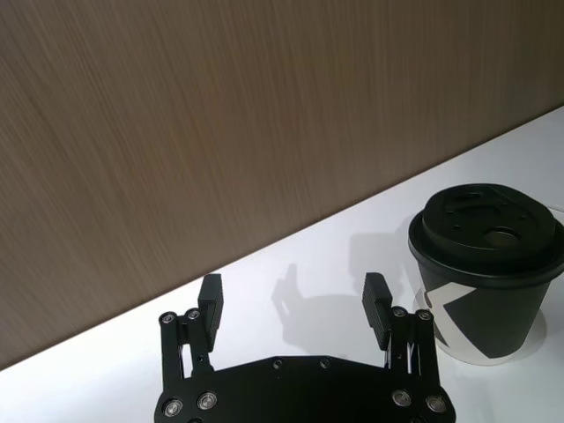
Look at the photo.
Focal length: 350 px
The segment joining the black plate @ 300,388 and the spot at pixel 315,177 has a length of 0.33 m.
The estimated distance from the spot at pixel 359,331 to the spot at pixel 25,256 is 0.31 m.
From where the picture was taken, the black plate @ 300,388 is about 0.12 m away.
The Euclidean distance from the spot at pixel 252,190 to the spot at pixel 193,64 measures 0.14 m.
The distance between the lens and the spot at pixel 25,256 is 0.31 m.
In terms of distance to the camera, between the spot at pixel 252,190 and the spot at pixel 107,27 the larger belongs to the spot at pixel 252,190.
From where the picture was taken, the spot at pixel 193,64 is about 0.32 m away.
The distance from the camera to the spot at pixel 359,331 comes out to 0.29 m.
